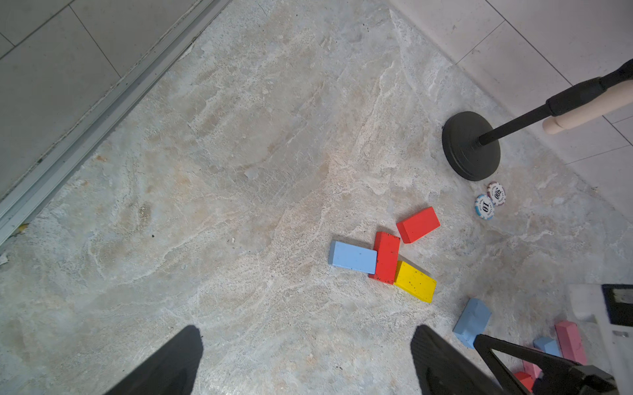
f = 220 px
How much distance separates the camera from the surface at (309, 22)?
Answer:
32.8 cm.
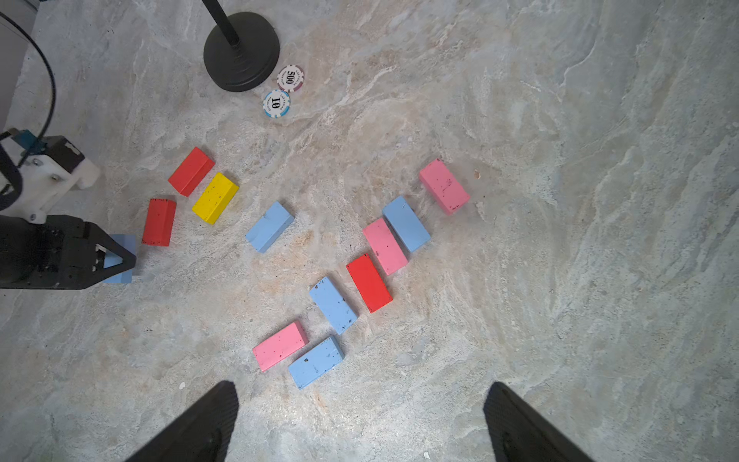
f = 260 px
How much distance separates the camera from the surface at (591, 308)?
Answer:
27.7 cm.
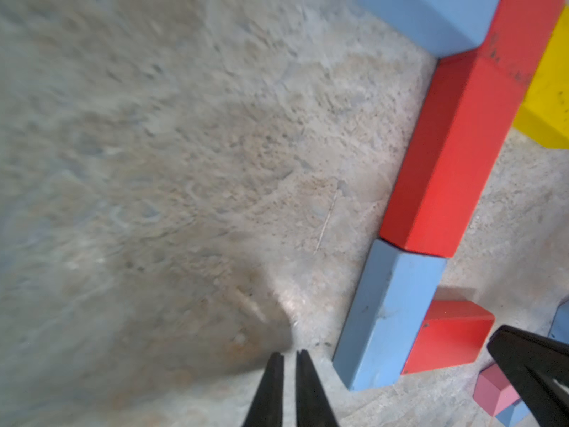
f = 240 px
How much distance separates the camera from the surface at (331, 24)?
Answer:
6.8 cm.
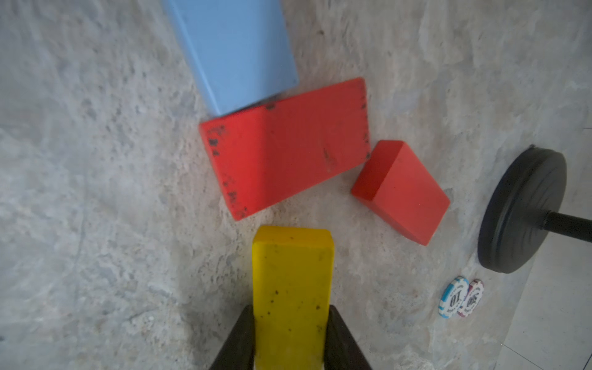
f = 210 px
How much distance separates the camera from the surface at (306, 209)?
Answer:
9.8 cm.
